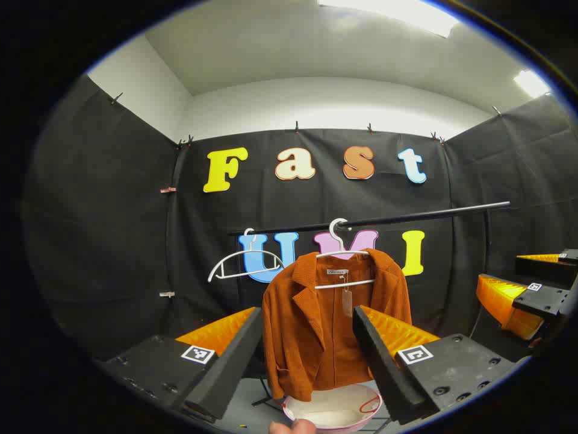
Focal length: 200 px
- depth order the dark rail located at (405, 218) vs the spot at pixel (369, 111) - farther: spot at pixel (369, 111)
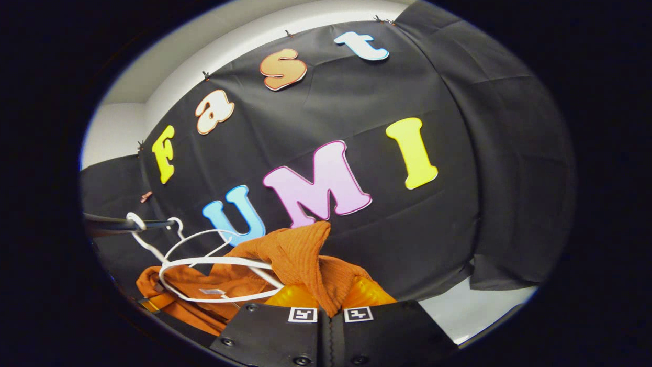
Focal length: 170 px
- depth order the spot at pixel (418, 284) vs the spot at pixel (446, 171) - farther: spot at pixel (418, 284)
